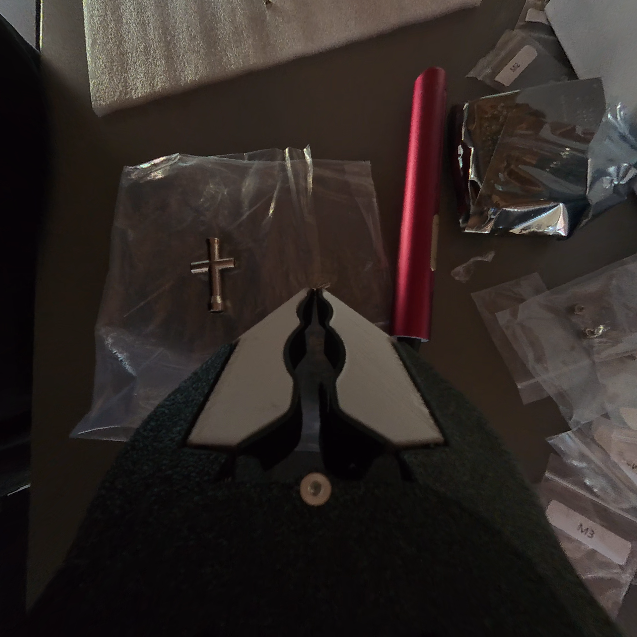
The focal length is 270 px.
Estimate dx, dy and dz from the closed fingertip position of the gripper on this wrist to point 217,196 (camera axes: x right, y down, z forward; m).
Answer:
(-0.064, -0.063, 0.019)

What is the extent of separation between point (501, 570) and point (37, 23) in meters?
0.417

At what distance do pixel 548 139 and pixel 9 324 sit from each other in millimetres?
309

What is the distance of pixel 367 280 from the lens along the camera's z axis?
15.4 cm

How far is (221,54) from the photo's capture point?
19.1cm

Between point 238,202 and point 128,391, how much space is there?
129mm

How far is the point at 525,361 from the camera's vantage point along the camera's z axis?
0.443 feet

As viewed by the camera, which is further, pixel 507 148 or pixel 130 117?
pixel 130 117

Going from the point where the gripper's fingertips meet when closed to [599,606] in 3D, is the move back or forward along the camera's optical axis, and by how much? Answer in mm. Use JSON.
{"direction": "back", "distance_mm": 111}

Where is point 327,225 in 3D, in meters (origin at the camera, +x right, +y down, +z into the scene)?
(0.005, -0.056, 0.162)

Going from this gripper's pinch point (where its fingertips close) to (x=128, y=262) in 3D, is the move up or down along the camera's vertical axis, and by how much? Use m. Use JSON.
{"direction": "up", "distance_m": 0.020}

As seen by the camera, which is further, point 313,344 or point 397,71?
point 397,71

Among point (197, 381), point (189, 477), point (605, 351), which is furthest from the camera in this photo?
point (605, 351)

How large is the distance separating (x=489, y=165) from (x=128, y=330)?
221 millimetres

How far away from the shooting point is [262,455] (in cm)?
6.8

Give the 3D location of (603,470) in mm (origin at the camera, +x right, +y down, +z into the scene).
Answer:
(128, 68, 120)

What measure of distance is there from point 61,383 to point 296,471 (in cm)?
14.8

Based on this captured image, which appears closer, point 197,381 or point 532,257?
point 197,381

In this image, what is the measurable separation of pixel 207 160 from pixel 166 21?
129 millimetres

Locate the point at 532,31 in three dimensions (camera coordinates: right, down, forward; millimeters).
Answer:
(140, -187, 174)

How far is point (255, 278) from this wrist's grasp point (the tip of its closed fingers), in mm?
38

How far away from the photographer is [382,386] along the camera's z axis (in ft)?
0.257

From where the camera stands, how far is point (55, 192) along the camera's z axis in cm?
18.3

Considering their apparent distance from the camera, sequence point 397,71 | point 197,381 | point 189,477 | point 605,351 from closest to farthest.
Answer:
point 189,477 < point 197,381 < point 605,351 < point 397,71

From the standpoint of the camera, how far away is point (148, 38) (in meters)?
0.200

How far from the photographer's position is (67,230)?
0.177 metres

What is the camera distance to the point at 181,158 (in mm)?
179
